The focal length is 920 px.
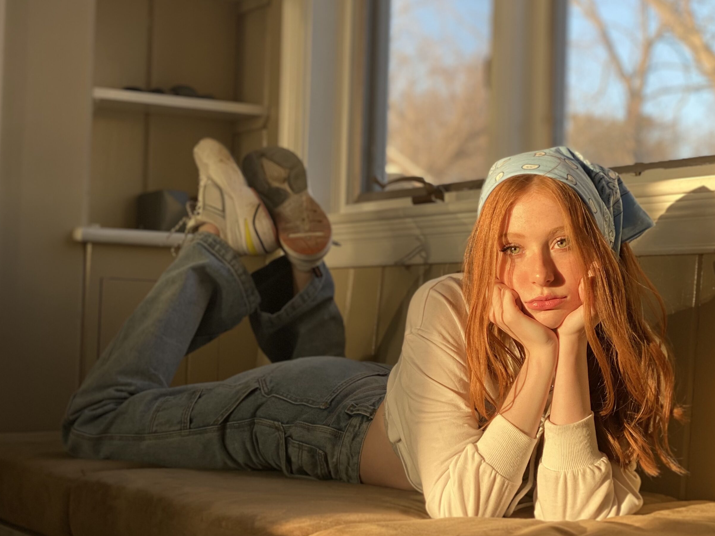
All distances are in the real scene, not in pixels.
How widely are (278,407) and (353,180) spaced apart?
1127 mm

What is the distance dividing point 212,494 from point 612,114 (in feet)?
4.41

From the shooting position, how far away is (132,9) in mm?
2891

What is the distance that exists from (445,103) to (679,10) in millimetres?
1048

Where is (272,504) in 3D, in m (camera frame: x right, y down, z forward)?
(-0.13, 0.35, 1.35)

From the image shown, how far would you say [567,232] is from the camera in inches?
51.8

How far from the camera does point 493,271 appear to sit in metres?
1.37

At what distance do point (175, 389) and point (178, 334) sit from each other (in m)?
0.13

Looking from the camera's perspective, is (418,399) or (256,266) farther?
(256,266)

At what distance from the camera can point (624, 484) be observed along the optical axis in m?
1.39

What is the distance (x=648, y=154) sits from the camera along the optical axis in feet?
6.75

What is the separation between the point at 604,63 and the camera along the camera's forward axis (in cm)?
222

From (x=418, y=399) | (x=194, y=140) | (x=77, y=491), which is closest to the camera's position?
(x=418, y=399)

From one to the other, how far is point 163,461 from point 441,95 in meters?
1.64

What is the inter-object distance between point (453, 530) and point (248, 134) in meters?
2.02

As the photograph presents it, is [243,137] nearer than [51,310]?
No

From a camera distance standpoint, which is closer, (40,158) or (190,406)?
(190,406)

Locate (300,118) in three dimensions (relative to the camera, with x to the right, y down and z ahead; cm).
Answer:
(-17, -45, 277)

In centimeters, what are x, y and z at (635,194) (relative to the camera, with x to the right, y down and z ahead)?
(54, -14, 178)

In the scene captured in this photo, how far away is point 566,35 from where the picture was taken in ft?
7.53

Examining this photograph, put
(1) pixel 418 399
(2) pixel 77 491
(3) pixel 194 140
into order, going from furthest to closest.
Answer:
(3) pixel 194 140 → (2) pixel 77 491 → (1) pixel 418 399

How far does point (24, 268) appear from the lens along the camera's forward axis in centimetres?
251

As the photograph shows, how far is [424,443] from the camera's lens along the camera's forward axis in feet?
4.52
